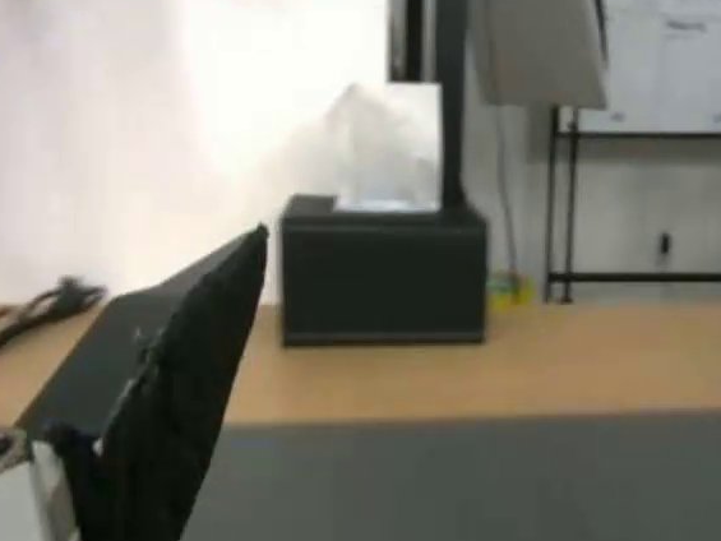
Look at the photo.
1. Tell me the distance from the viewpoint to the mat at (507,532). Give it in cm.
I'd estimate 36.1 centimetres.
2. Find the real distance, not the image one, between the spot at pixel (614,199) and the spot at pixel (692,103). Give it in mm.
Just about 492 millimetres.
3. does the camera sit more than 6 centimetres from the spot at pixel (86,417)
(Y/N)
Y
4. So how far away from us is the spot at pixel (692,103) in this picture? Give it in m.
About 2.654 metres from the camera.
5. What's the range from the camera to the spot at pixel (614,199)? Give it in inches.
115.3 inches.
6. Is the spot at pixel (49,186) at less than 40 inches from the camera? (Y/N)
Y
